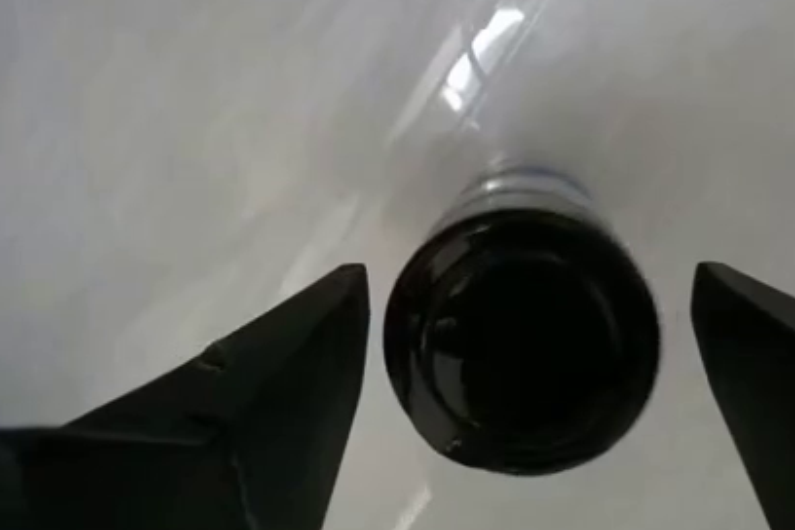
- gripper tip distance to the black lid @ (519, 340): 0.6 inches
